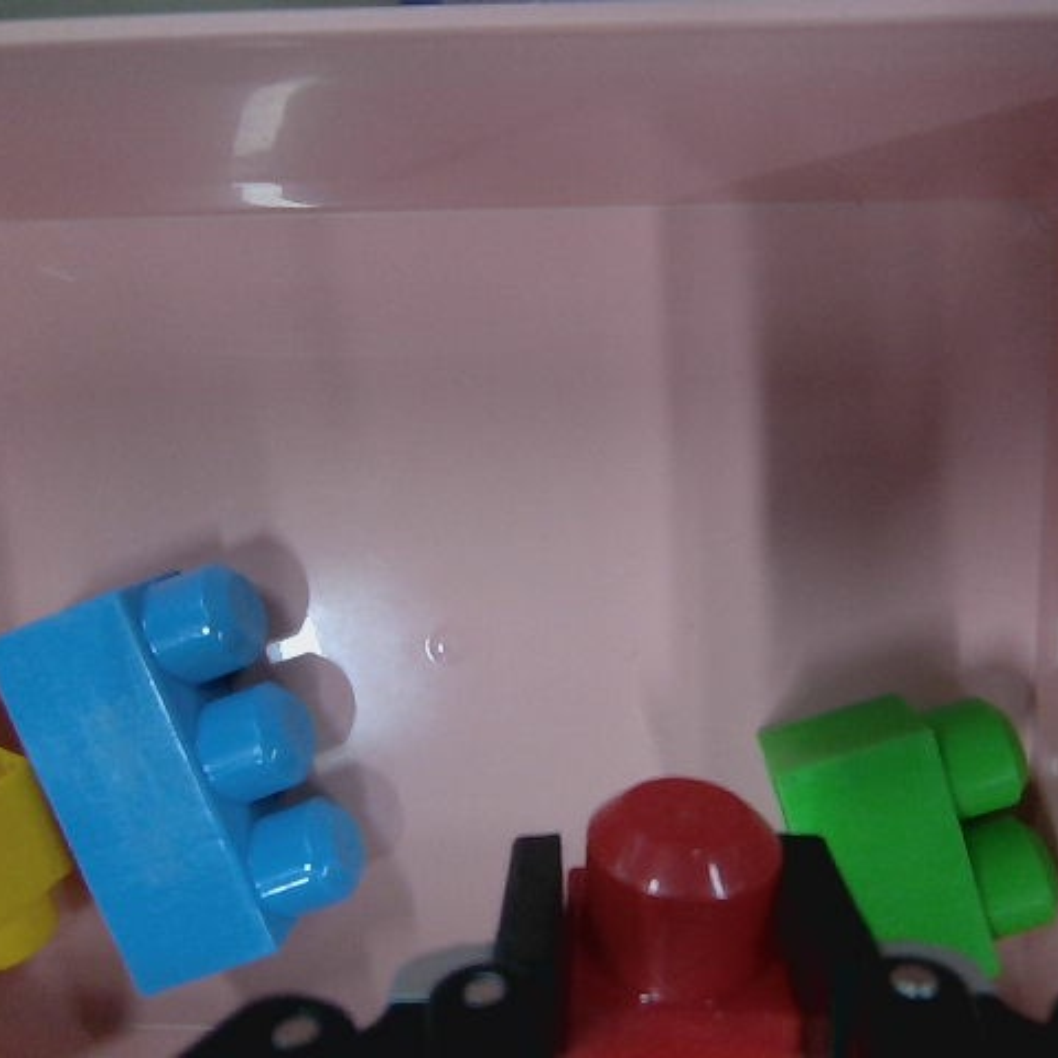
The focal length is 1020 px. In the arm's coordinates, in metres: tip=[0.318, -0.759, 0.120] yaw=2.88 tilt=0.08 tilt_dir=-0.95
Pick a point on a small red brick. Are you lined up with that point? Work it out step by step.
Small red brick: at (682, 884)
Where the gripper would land: (670, 905)
Error right in the picture ~ 0.002 m
Error up in the picture ~ 0.017 m
Picture right, in the arm's axes = (cos(yaw), sin(yaw)) = (cos(2.88), sin(2.88)) = (-0.966, 0.259)
Picture up, in the arm's axes = (-sin(yaw), cos(yaw)) = (-0.259, -0.966)
Move = error right * picture right + error up * picture up = 0.002 * (-0.966, 0.259) + 0.017 * (-0.259, -0.966) = (-0.006, -0.016) m
Target = tip + move = (0.318, -0.759) + (-0.006, -0.016) = (0.312, -0.775) m
Distance to move = sqrt((-0.006)**2 + (-0.016)**2) = 0.017 m
Lined up (within 0.02 m)? 0.017 < 0.02, so yes
